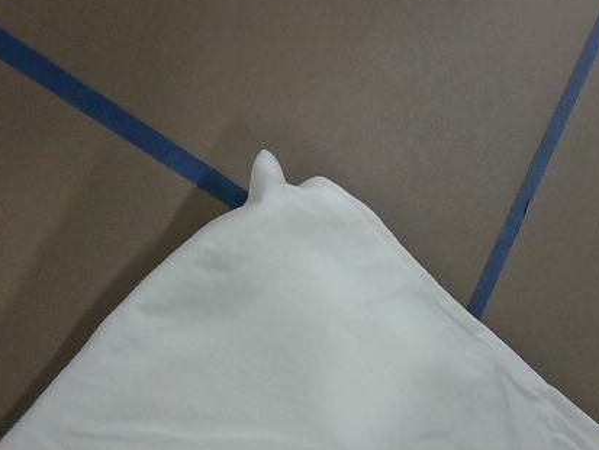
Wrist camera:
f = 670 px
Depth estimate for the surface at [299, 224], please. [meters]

The depth is 0.284 m.

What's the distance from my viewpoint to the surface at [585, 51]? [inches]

Its depth is about 14.4 in.

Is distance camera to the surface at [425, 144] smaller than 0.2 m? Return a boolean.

False

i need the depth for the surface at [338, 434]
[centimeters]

29.8 cm.

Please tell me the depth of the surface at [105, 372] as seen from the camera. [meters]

Approximately 0.259 m.

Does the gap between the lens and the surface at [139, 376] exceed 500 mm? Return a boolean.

False

